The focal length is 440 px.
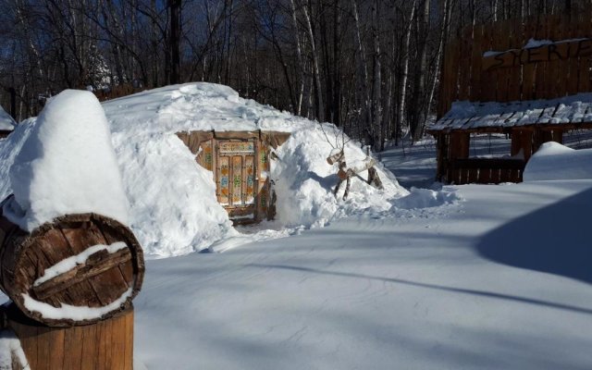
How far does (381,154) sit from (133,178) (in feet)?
29.5

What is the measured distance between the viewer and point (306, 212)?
374 inches

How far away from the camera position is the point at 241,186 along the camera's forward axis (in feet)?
32.5

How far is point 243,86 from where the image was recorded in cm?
2833

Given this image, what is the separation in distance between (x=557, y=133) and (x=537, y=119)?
2035 mm

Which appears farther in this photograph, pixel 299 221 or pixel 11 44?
pixel 11 44

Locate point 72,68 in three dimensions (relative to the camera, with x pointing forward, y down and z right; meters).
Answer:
(25.11, -6.58, -12.67)

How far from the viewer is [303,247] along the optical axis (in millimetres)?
4086

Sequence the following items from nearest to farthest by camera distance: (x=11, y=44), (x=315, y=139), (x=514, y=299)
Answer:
(x=514, y=299)
(x=315, y=139)
(x=11, y=44)

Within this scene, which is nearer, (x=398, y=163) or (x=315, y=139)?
(x=315, y=139)

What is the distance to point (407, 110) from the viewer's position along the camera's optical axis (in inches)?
1118

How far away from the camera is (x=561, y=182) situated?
195 inches

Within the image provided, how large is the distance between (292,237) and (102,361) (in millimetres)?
3208

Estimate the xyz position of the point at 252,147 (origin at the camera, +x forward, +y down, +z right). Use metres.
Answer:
(9.98, -0.84, -0.97)

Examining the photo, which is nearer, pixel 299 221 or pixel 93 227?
pixel 93 227

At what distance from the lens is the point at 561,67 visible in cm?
941

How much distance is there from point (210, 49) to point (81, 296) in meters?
19.9

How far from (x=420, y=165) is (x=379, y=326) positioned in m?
12.1

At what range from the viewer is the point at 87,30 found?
69.4 feet

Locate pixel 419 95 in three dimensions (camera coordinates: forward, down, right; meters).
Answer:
(16.03, -3.23, 4.47)

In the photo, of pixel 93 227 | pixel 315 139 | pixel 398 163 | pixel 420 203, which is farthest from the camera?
pixel 398 163

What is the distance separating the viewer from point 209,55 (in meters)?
22.9

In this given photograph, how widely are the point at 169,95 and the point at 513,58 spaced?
8.00 metres
